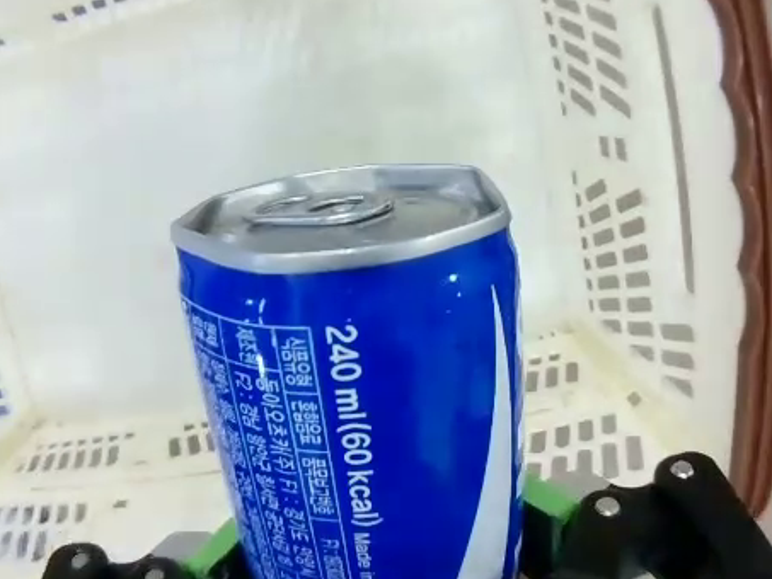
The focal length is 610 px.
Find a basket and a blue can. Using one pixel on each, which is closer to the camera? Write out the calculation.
Basket: pixel (149, 28), depth ≈ 31.6 cm
Blue can: pixel (350, 295), depth ≈ 7.7 cm
Comparison: 7.7 < 31.6
Answer: blue can
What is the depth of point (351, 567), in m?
0.090
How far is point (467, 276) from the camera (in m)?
0.080
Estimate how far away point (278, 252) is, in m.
0.076
